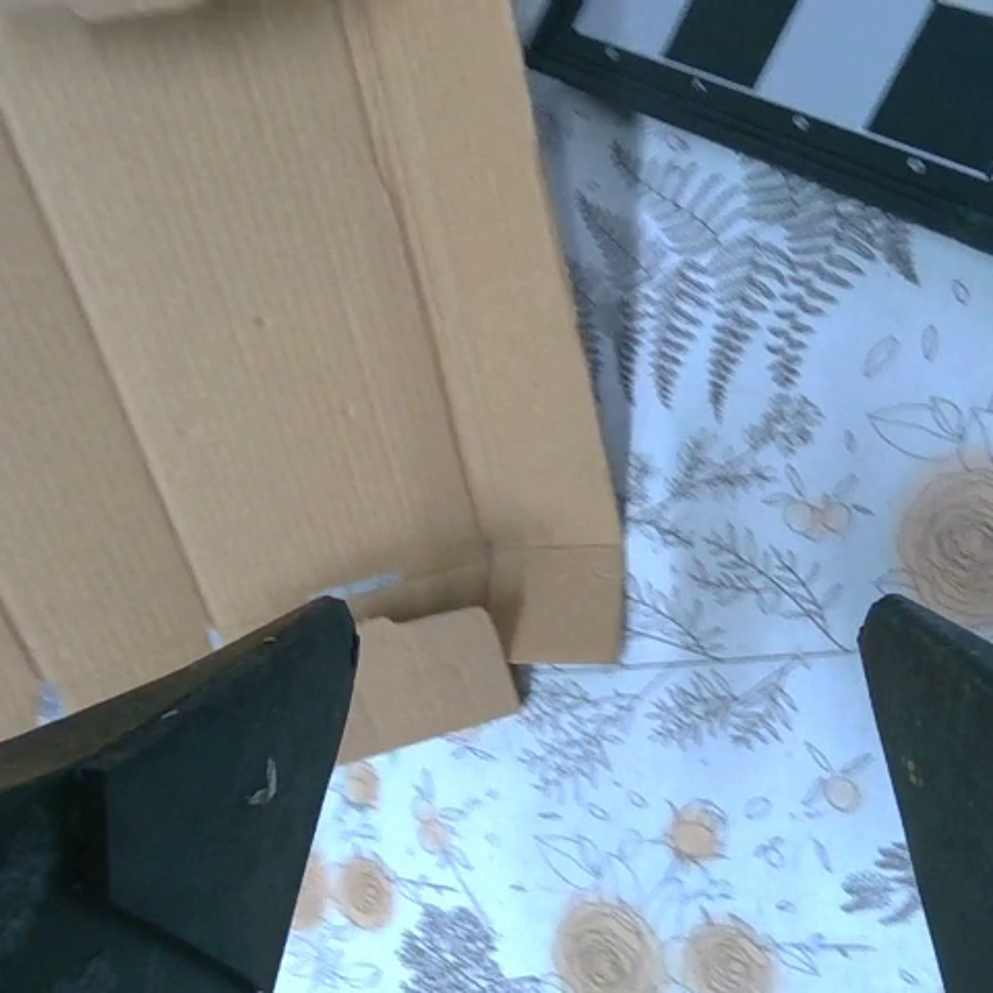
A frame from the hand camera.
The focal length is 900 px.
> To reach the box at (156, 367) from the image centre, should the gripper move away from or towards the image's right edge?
Away from
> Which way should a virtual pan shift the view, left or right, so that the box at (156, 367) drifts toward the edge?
Right
